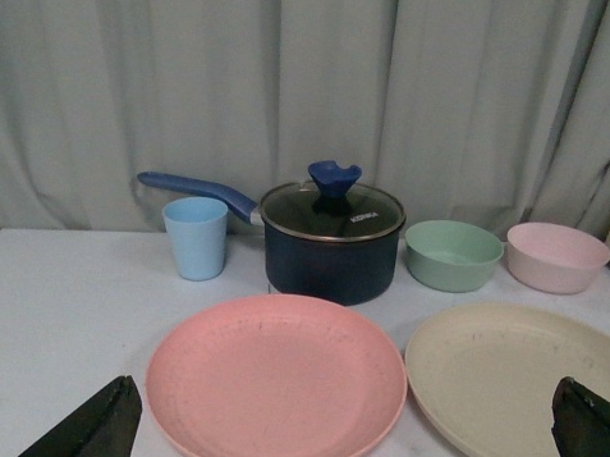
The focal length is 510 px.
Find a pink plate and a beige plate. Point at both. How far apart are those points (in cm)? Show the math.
Pink plate: at (276, 384), depth: about 46.4 cm
Beige plate: at (521, 389), depth: about 46.1 cm
Offset in the image plane: about 22.2 cm
Depth offset = 46.4 - 46.1 = 0.3 cm
Straight-line distance = sqrt(offset in the image plane^2 + depth offset^2) = sqrt(22.2^2 + 0.3^2) = 22.2 cm
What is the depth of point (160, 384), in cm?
43.9
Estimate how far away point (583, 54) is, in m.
0.586
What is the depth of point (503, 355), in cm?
50.4
